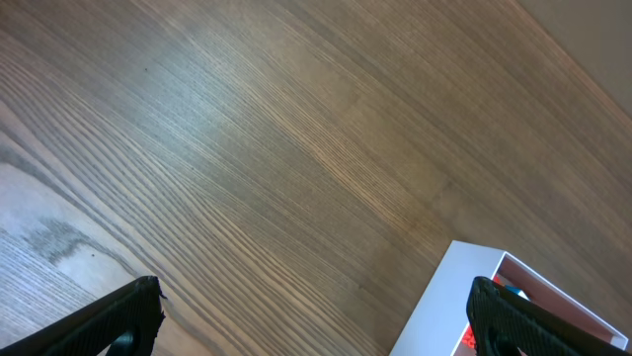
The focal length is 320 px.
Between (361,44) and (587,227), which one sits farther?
(587,227)

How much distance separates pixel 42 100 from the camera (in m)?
0.341

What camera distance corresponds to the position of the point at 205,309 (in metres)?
0.359

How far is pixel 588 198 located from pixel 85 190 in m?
0.666

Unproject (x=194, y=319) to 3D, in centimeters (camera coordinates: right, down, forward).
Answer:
(-13.7, 15.7, 35.6)

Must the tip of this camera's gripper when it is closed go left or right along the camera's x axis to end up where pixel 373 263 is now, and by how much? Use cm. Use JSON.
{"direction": "right", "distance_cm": 7.3}

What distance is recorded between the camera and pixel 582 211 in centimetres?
46.7

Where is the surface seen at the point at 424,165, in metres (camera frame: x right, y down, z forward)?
(0.142, -0.018, 0.423)

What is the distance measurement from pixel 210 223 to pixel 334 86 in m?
0.225

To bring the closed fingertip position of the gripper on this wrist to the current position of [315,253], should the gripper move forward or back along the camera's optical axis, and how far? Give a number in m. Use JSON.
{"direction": "forward", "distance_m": 0.292}

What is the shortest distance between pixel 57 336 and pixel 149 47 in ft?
1.256

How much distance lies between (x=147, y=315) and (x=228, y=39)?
36.6cm

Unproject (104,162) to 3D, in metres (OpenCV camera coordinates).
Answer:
(-0.233, -0.018, 0.349)

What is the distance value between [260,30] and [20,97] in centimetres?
26.9

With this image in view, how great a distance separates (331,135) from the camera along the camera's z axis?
0.401m

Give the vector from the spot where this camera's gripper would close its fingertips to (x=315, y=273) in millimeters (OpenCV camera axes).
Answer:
(0, 80, 290)

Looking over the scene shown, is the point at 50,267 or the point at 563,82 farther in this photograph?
the point at 563,82

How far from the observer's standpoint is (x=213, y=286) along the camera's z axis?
36.3 centimetres

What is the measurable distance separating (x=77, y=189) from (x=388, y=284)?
0.374 metres

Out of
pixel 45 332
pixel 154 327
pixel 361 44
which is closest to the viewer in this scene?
pixel 45 332

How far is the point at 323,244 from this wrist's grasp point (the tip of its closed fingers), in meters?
0.298

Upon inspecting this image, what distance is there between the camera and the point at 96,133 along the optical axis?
34.9 cm

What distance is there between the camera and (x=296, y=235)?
15.12 inches

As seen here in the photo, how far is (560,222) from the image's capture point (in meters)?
0.459

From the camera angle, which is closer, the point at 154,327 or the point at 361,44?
the point at 154,327

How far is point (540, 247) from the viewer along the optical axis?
450mm

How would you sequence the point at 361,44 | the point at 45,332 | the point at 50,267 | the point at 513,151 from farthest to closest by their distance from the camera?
the point at 513,151
the point at 361,44
the point at 50,267
the point at 45,332
